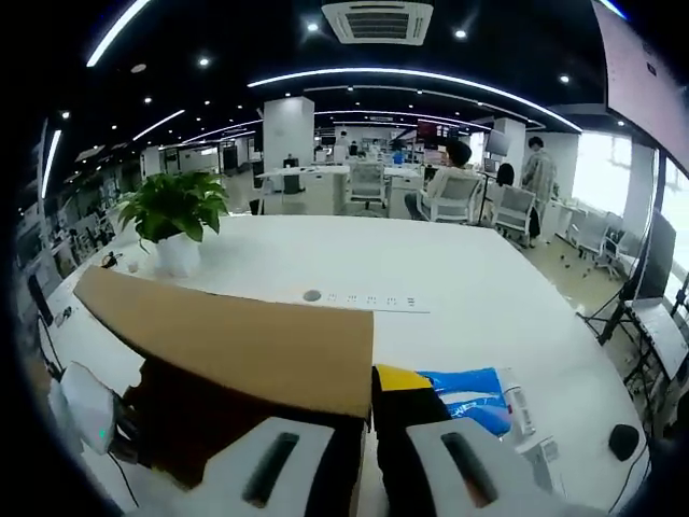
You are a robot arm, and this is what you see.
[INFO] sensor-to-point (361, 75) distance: 3.48m
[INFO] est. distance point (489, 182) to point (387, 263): 3.45m
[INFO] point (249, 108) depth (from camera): 4.35m
